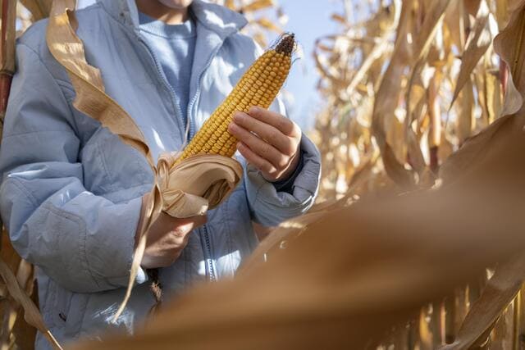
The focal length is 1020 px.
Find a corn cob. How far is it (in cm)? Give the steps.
Position in the image: (243, 101)
Opposite edges: (174, 165), (294, 40)
Size in pixels = √((294 - 174)² + (165 - 40)²) = 173 px
Real size ≈ 17.5 cm
Distance from the camera = focal length · real size / size in pixels = 1020 · 17.5 / 173 = 103.2 cm
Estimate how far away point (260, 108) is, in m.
1.016
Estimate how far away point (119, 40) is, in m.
1.156
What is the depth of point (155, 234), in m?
1.013
